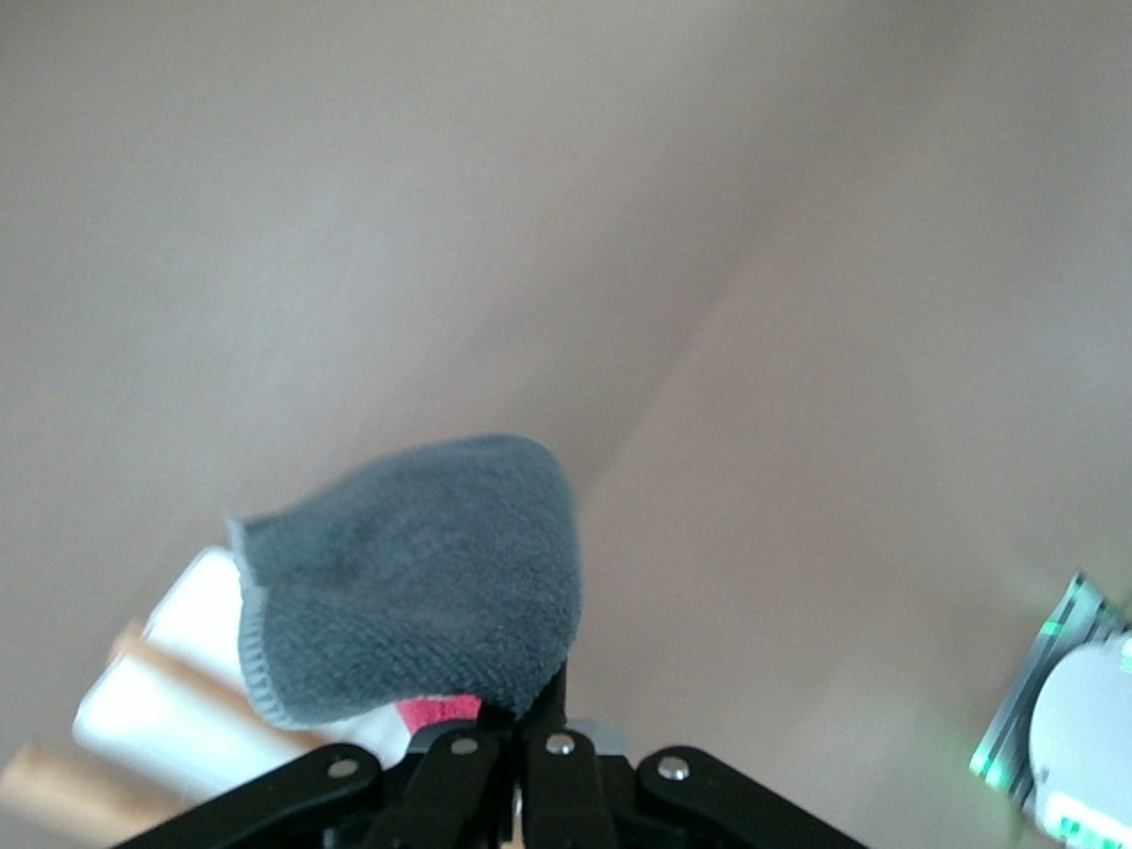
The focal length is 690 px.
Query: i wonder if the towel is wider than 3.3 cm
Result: Yes.
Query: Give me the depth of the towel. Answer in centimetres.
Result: The depth is 14.3 cm.
